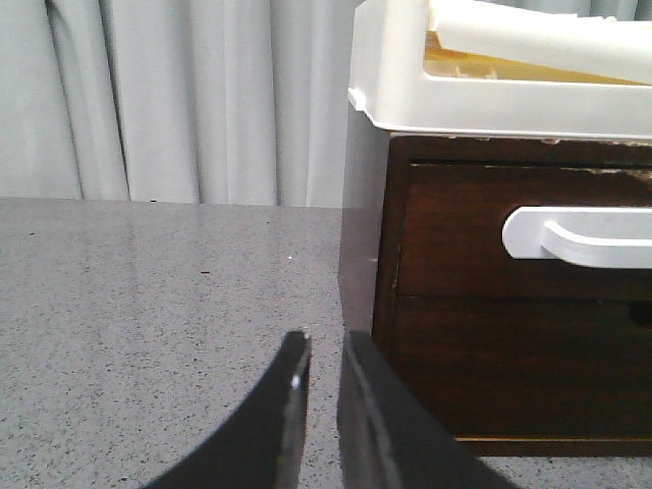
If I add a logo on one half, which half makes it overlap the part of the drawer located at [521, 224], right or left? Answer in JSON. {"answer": "right"}
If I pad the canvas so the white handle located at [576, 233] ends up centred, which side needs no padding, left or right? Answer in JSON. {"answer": "left"}
